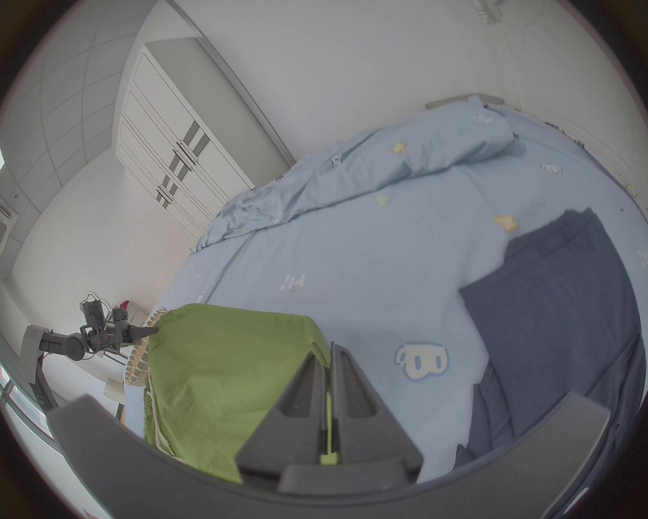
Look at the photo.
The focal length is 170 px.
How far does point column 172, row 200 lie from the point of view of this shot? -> Around 149.9 cm
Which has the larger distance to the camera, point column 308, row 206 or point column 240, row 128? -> Point column 240, row 128
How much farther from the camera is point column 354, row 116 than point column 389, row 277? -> Around 80.8 cm
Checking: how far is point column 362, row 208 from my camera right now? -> Around 34.5 cm
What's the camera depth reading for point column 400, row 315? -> Around 17.4 cm
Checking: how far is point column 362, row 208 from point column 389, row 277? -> Around 18.5 cm
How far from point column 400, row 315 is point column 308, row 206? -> Around 35.9 cm
